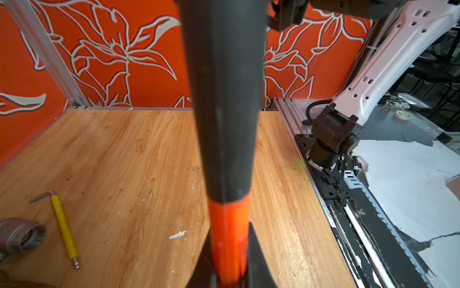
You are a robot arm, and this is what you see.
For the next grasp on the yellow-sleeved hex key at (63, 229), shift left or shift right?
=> Left.
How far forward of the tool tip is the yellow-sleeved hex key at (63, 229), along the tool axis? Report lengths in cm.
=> About 12.4 centimeters.
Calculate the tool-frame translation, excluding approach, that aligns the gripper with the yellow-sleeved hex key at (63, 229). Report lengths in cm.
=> 29.7 centimeters left, 17.2 centimeters down.
